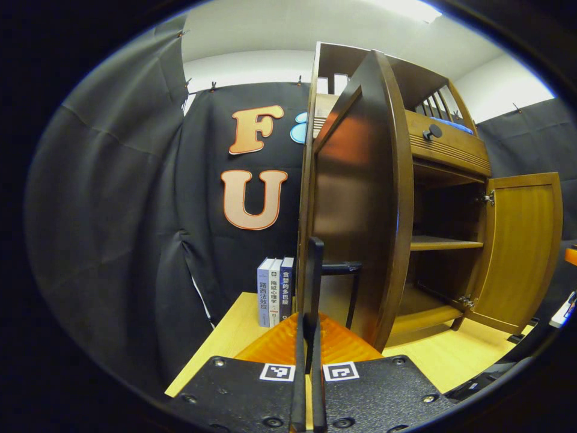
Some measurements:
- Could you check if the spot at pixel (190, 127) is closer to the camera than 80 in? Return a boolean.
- True
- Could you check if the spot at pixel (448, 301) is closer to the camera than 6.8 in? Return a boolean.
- False
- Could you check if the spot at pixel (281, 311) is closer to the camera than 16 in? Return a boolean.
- False
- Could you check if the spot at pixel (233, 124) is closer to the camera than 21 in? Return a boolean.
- False
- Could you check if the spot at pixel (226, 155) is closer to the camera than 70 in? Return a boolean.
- True
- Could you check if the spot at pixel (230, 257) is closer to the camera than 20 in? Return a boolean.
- False
